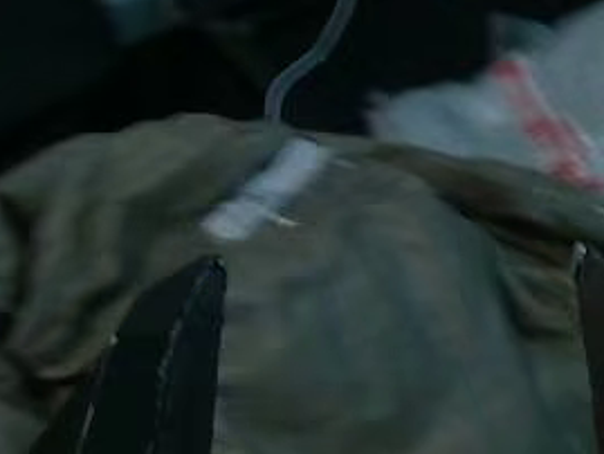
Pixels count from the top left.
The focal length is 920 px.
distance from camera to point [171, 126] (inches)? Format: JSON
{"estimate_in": 29}
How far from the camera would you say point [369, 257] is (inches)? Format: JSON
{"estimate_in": 26}
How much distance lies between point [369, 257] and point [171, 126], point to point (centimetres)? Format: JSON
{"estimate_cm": 20}
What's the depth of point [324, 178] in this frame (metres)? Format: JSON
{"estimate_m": 0.71}
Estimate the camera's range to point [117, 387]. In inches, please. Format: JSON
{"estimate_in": 3}
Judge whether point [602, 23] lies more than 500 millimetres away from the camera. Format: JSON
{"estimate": true}
